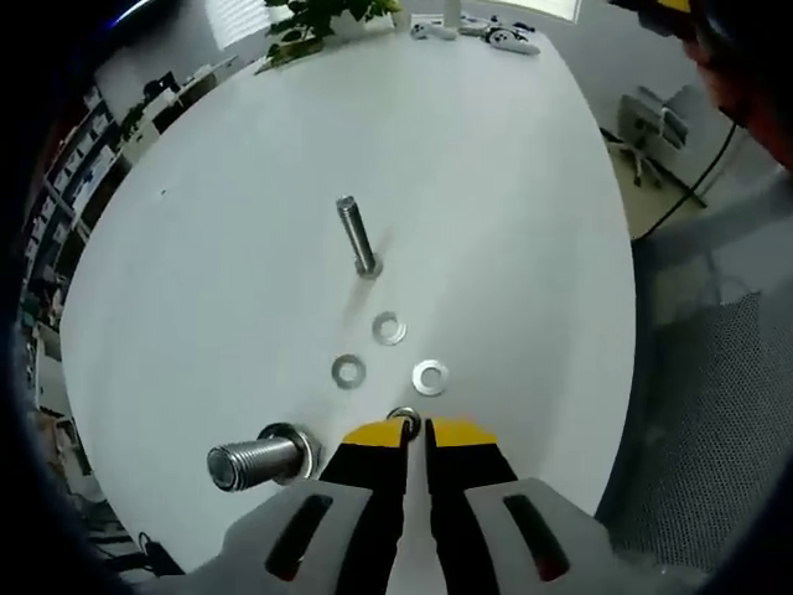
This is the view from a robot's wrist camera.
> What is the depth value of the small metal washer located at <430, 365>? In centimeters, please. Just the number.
14
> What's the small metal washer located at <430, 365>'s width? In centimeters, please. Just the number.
2
